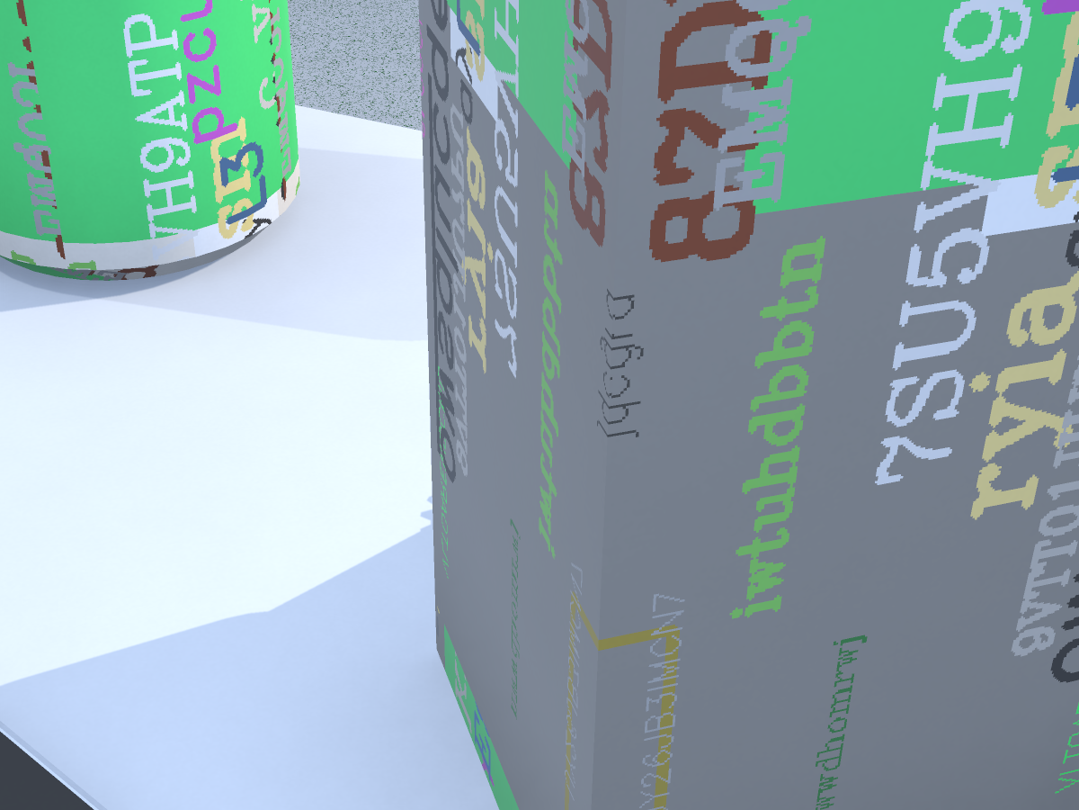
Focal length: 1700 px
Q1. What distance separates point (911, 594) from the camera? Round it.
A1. 19 centimeters

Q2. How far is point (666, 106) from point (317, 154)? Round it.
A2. 28 centimeters

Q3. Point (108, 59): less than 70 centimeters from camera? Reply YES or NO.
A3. YES

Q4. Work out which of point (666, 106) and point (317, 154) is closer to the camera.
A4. point (666, 106)

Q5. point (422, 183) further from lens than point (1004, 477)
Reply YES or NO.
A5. YES

